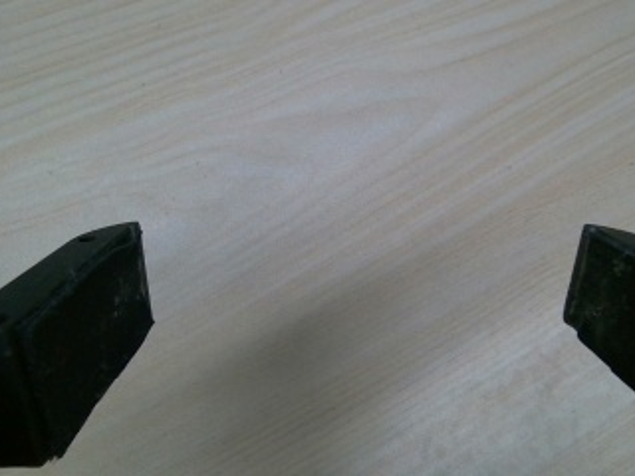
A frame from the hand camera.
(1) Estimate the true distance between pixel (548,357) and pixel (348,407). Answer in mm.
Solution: 76 millimetres
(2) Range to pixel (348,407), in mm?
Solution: 146 millimetres
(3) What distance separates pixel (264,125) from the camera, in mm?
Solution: 171 millimetres
